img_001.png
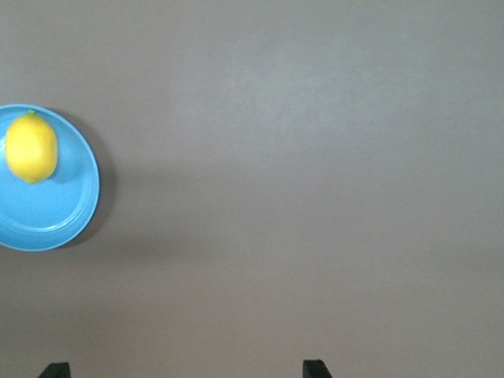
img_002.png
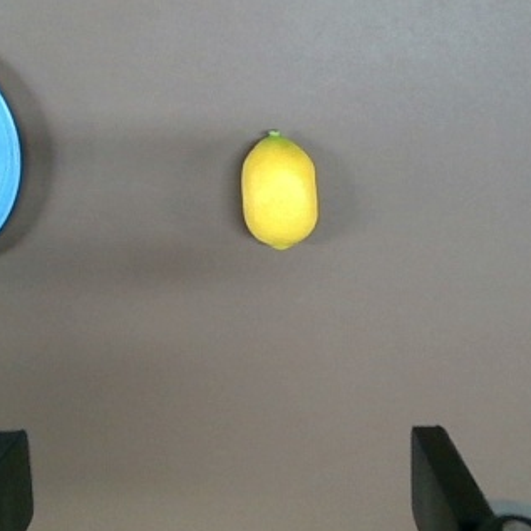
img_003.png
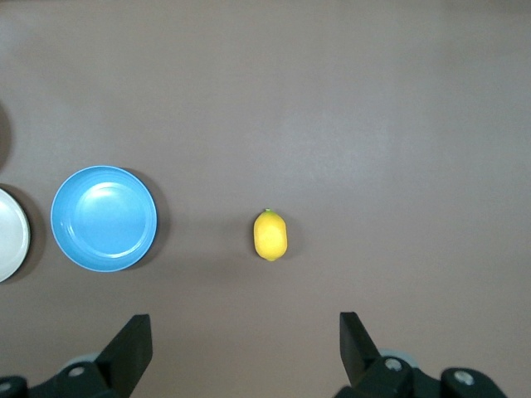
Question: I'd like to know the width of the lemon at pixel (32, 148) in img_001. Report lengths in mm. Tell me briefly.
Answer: 75 mm or so.

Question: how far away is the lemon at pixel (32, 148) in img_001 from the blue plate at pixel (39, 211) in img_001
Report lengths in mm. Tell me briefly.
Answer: 103 mm or so.

